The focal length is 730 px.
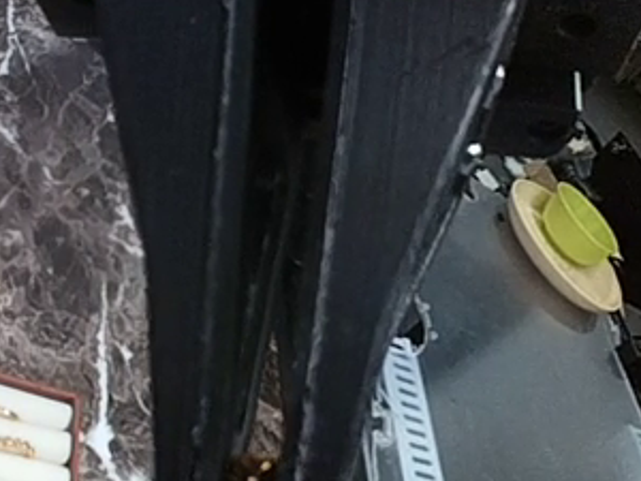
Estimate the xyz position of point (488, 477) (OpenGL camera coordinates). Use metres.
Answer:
(0.123, -0.169, -0.502)

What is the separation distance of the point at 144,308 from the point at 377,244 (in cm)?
34.3

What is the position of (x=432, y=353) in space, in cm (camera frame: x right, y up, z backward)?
(8.7, -8.7, -56.0)

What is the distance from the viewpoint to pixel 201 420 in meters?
0.08

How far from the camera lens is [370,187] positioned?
0.08 meters

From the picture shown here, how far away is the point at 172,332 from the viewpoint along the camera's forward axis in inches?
3.08

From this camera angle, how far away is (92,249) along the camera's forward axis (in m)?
0.41

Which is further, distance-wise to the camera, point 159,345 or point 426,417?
point 426,417

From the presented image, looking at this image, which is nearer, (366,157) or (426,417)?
(366,157)

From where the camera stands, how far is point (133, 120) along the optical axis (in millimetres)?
78

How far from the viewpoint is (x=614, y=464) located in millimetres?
639

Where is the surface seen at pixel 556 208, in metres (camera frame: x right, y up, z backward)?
(0.286, 0.037, -0.859)

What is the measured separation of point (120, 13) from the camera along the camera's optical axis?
79 millimetres

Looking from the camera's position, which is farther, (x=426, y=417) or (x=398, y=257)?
(x=426, y=417)

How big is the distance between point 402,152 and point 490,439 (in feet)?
1.64

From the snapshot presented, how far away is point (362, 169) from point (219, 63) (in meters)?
0.02

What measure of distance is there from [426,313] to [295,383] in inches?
20.63

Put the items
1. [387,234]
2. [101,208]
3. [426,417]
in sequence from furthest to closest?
[426,417], [101,208], [387,234]

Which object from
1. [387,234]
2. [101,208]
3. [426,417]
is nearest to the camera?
[387,234]

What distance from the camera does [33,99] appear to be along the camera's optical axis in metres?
0.46

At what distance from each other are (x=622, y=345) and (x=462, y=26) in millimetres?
835

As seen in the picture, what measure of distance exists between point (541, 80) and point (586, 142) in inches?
161.37

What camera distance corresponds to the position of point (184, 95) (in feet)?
0.26
